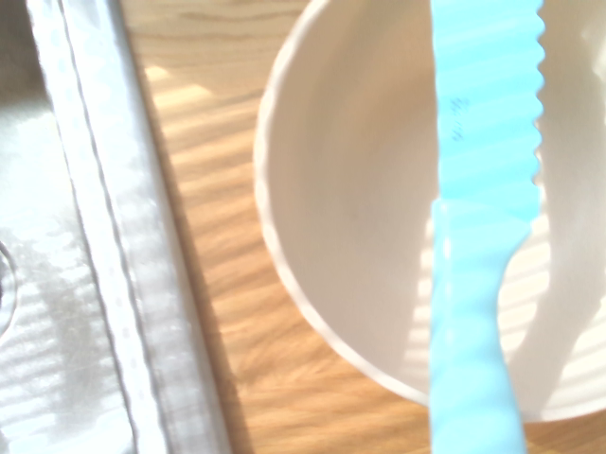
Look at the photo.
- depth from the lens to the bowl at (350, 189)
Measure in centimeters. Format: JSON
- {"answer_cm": 26.7}
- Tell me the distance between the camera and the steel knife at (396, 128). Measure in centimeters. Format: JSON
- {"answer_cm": null}
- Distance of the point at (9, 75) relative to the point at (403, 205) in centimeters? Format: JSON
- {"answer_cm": 20.2}
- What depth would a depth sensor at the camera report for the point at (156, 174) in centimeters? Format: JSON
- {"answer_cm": 28.1}
